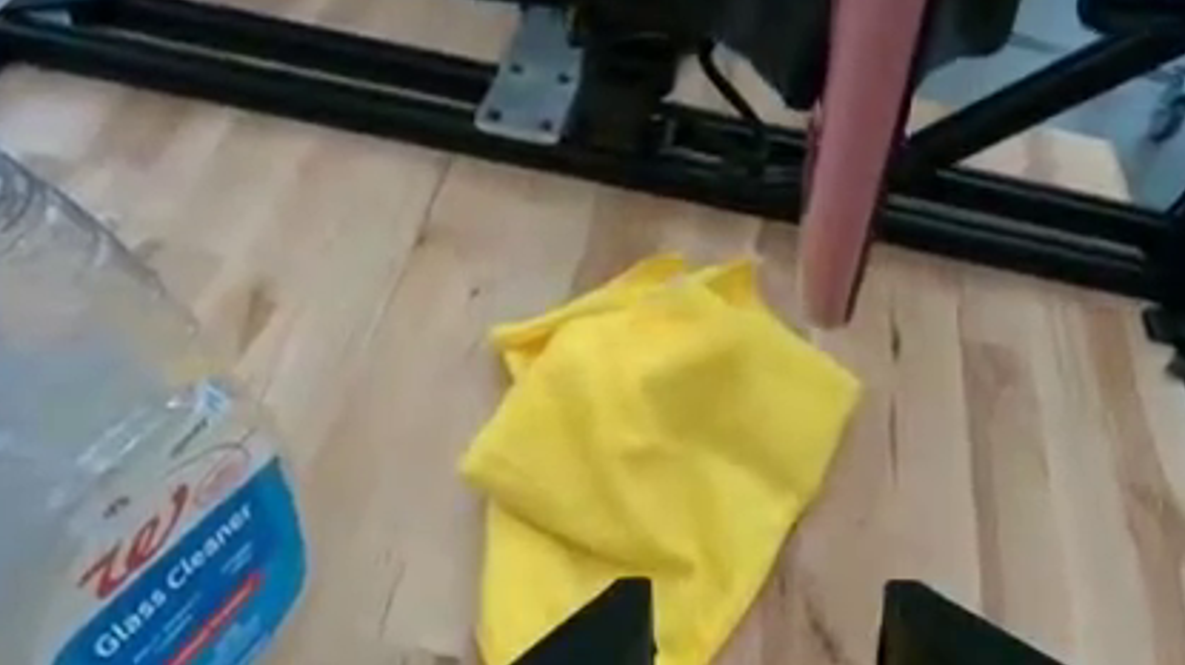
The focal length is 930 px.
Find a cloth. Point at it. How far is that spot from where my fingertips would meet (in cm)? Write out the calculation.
Where the fingertips would meet: at (775, 624), depth ≈ 11.0 cm
Cloth: at (655, 449), depth ≈ 39.2 cm
Ahead = object depth − fingertip depth = 39.2 − 11.0 = 28.2 cm
Right of the fingertips ≈ -2.5 cm
Down from the fingertips ≈ -2.5 cm
Distance = √(ahead² + right² + down²) = √(28.2² + (-2.5)² + (-2.5)²) = 28.4 cm
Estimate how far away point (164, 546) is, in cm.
26.9
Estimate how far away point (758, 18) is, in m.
0.195
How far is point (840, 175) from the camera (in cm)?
14.6
